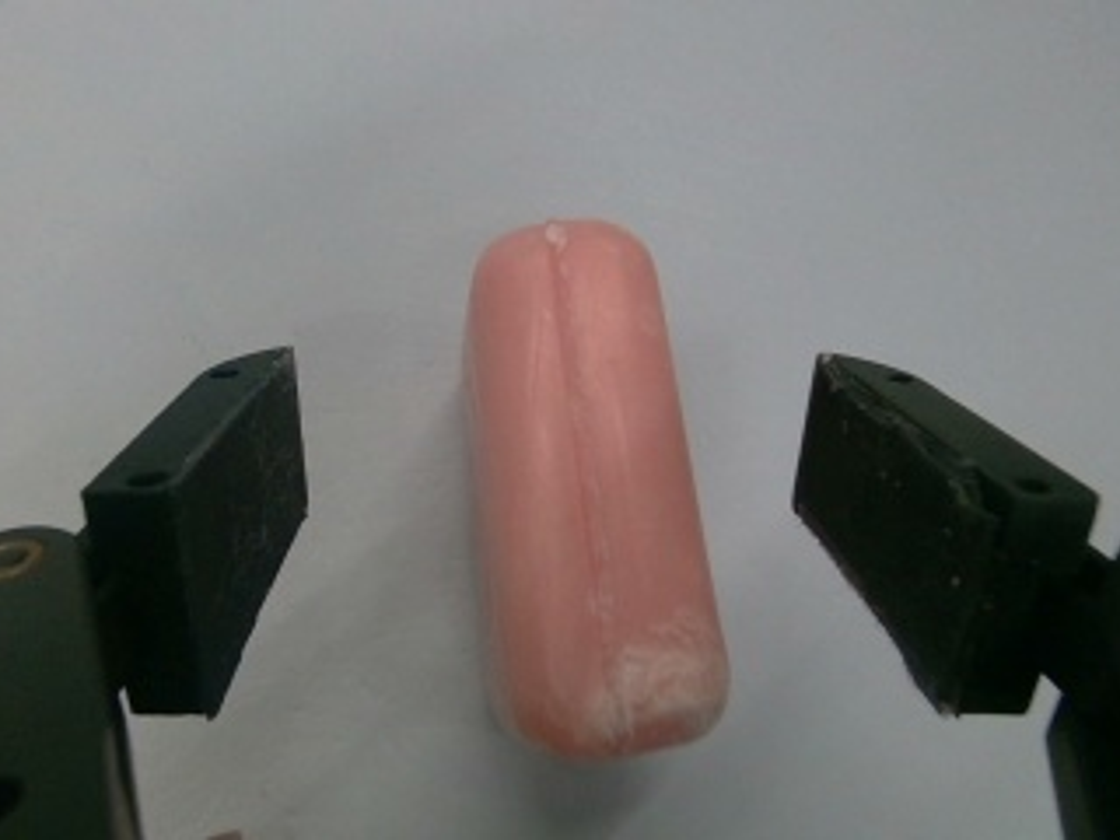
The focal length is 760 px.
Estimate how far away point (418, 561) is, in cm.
15.0
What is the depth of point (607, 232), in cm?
11.6
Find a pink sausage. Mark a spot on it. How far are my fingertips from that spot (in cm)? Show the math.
Where the fingertips would meet: pixel (537, 387), depth: about 10.8 cm
Pink sausage: pixel (610, 673), depth: about 9.4 cm
Ahead = object depth - fingertip depth = 9.4 - 10.8 = -1.4 cm
Right of the fingertips: about 0.8 cm
Down from the fingertips: about 3.6 cm
Total distance = sqrt(ahead^2 + right^2 + down^2) = sqrt((-1.4)^2 + 0.8^2 + 3.6^2) = 3.9 cm
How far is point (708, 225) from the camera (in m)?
0.182
